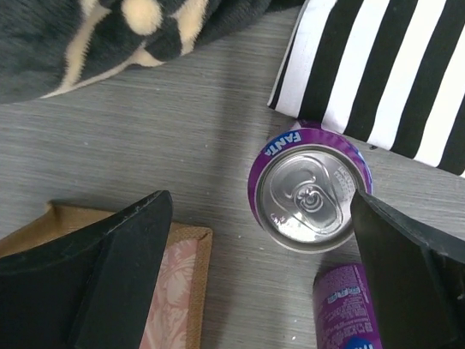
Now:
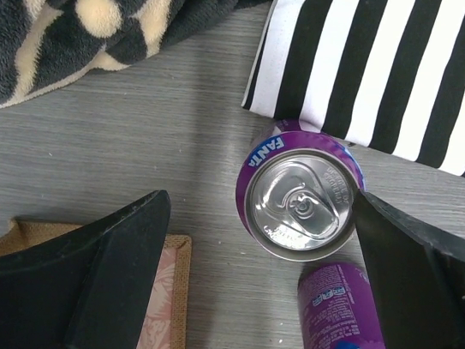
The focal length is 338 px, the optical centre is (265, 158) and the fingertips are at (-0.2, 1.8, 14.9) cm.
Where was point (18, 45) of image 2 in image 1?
[70, 39]
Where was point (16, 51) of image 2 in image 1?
[68, 45]
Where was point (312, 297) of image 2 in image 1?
[328, 295]
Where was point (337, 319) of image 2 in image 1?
[351, 316]
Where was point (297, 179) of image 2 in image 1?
[308, 173]
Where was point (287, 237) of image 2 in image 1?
[294, 228]
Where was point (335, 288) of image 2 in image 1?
[350, 287]
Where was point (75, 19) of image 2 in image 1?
[121, 17]
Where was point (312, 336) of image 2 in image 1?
[325, 331]
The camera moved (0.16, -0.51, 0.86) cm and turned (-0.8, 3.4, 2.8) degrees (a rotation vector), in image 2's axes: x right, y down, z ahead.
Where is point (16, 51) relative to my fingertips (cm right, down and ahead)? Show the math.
Match in image 1: (68, 45)
Lens distortion: small
Without the rotation = (68, 45) rotated by (0.8, -3.4, -2.8) degrees = (33, 46)
Disparity in x = 33 - 16 = 17 px
Pixels from centre = 33 - 265 = -232 px
Depth = (focal length × move right - pixels from centre × move ahead) / disparity = (338 × 0.16 - (-232) × 0.86) / 17 = (54.08 - (-199.52)) / 17 = 253.6 / 17 = 14.9 cm
Right of the camera = (x - centre x) × depth / focal length = (16 - 265) × 14.9 / 338 = -11.0 cm
Down from the camera = (y - centre y) × depth / focal length = (51 - 158) × 14.9 / 338 = -4.7 cm
From the fingertips = (right, down, depth) - fingertips = (-11.0, -4.7, 14.9) - (-0.2, 1.8, 14.9) = (-10.8, -6.5, 0.0) cm
Between the fingers? no
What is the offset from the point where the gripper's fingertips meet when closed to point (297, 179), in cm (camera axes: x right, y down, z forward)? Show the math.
Match in image 1: (308, 173)
Lens distortion: small
Without the rotation = (308, 173) rotated by (0.8, -3.4, -2.8) degrees = (288, 167)
Disparity in y = 167 - 179 = -12 px
Pixels from centre = 167 - 158 = 9 px
Depth = (focal length × move down - pixels from centre × move ahead) / disparity = (338 × (-0.51) - 9 × 0.86) / (-12) = (-172.38 - 7.74) / (-12) = -180.12 / (-12) = 15.0 cm
Right of the camera = (x - centre x) × depth / focal length = (297 - 265) × 15.0 / 338 = 1.4 cm
Down from the camera = (y - centre y) × depth / focal length = (179 - 158) × 15.0 / 338 = 0.9 cm
From the fingertips = (right, down, depth) - fingertips = (1.4, 0.9, 15.0) - (-0.2, 1.8, 14.9) = (1.6, -0.9, 0.1) cm
Between the fingers? maybe
